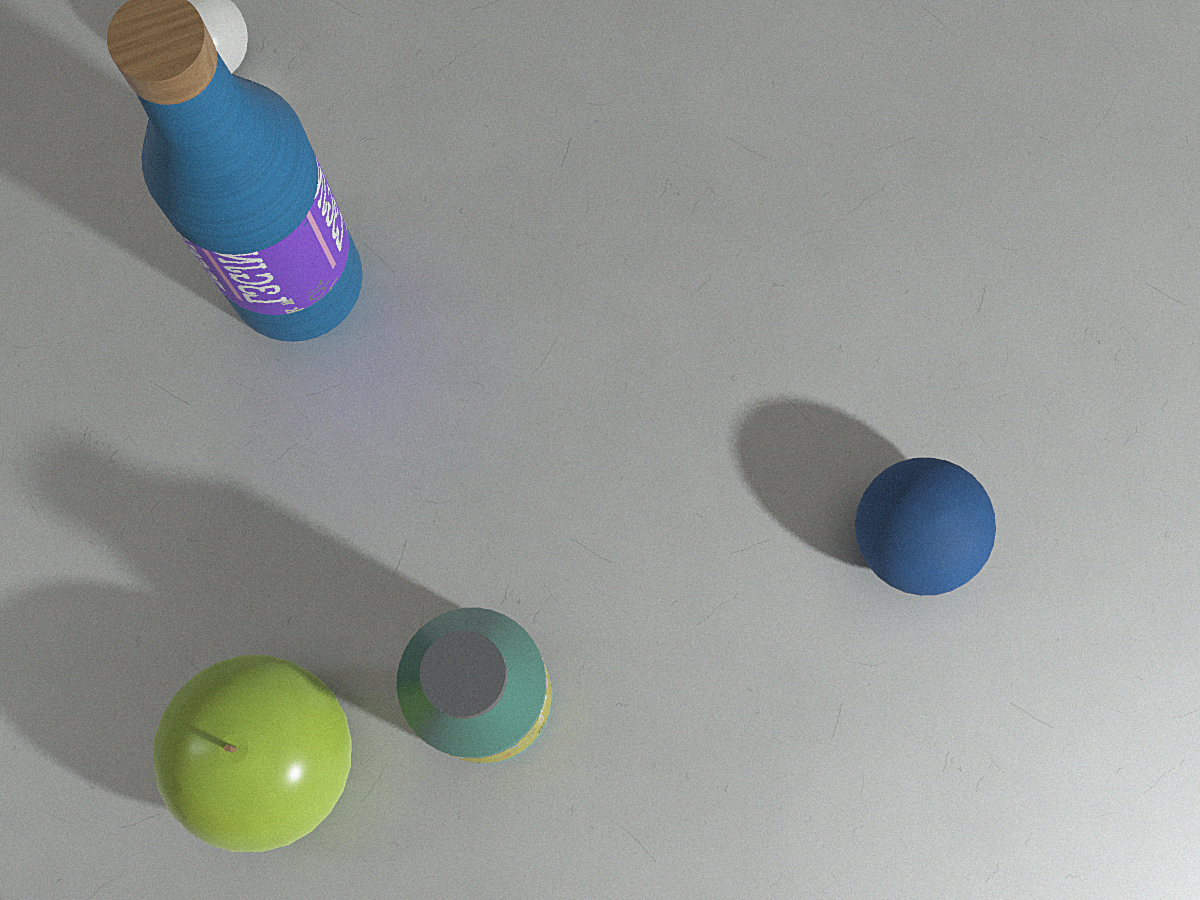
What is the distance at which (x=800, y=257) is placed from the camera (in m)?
0.733

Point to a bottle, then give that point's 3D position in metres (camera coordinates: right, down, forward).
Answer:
(236, 176), at (-0.125, -0.094, 0.569)

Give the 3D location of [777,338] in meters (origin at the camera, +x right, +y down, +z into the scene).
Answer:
(0.078, -0.049, 0.725)

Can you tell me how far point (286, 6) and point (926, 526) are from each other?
376 mm

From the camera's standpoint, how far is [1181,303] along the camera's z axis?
2.387ft

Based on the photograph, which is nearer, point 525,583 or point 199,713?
point 199,713

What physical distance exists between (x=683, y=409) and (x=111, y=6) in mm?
324

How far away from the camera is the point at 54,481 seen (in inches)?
28.05

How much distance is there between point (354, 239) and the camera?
736 mm

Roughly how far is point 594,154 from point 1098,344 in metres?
0.238

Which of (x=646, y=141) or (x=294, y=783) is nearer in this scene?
(x=294, y=783)

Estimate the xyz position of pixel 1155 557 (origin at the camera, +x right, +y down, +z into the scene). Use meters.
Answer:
(0.236, 0.046, 0.703)

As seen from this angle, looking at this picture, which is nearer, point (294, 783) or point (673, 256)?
point (294, 783)

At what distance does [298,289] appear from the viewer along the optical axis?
665 mm

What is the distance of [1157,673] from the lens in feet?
2.272

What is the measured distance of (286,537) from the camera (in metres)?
0.707

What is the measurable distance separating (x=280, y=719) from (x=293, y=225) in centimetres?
18.6

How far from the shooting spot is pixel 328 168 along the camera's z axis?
0.743m
